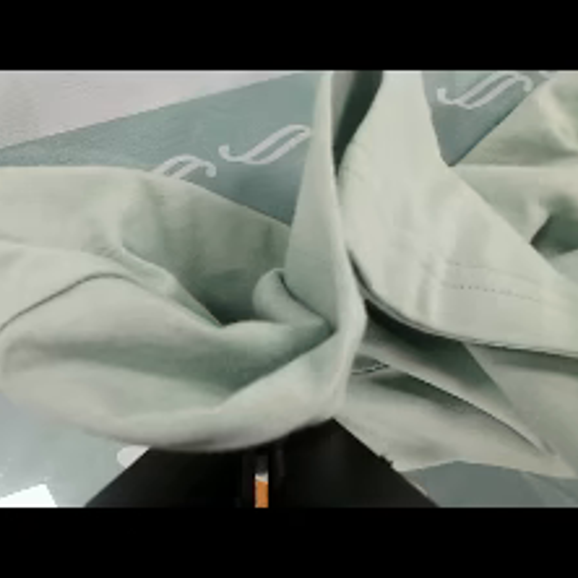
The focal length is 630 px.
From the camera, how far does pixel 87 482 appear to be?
0.688ft

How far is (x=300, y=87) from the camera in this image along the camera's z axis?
0.589ft

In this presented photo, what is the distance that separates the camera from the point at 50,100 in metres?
0.166

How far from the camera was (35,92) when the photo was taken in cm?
16.4
